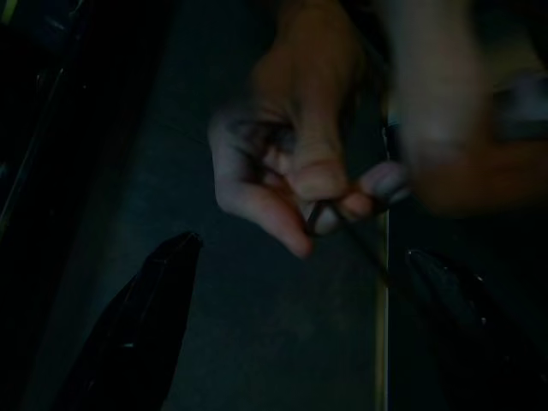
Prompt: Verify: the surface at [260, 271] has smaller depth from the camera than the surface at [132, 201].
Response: No.

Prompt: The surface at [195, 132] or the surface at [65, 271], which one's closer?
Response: Weighing the surface at [65, 271] against the surface at [195, 132] for camera distance, the nearer is the surface at [65, 271].

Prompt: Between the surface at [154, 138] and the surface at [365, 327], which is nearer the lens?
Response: Between the surface at [365, 327] and the surface at [154, 138], the one more in the foreground is the surface at [154, 138].

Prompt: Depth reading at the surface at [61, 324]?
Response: Relative to the camera, the surface at [61, 324] sits at a depth of 38.4 cm.

